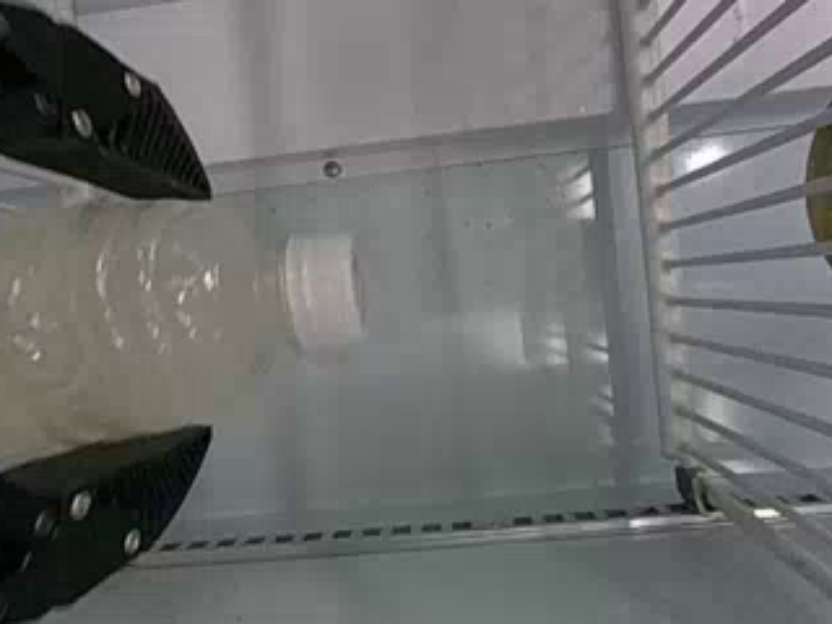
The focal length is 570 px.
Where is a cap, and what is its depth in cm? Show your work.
Pixel: (318, 263)
Endpoints: (315, 237), (329, 348)
Apparent size = sqrt((329 - 315)^2 + (348 - 237)^2) = 112 px
Real size: about 3.0 cm
Depth = focal length * real size / apparent size = 570 * 3.0 / 112 = 15.3 cm
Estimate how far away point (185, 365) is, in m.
0.15
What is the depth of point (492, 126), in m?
0.28
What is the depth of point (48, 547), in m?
0.11
